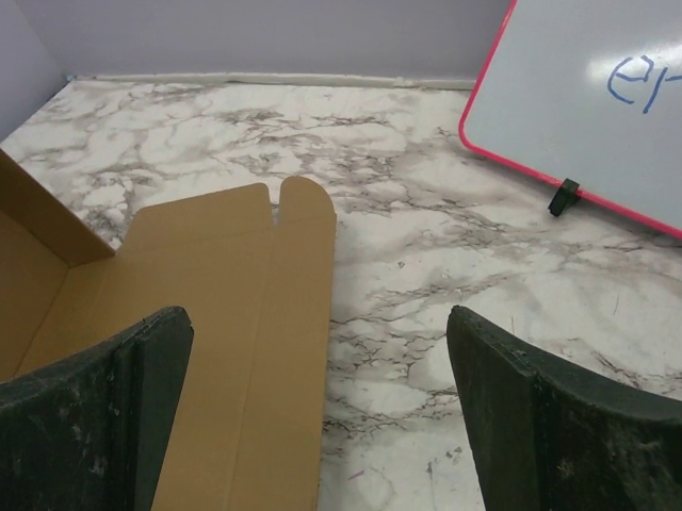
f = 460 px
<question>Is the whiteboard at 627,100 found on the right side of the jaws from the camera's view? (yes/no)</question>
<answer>Yes.</answer>
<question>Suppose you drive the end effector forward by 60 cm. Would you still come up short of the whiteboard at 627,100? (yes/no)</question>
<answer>No.</answer>
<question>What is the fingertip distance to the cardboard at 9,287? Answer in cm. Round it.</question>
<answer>39 cm.</answer>
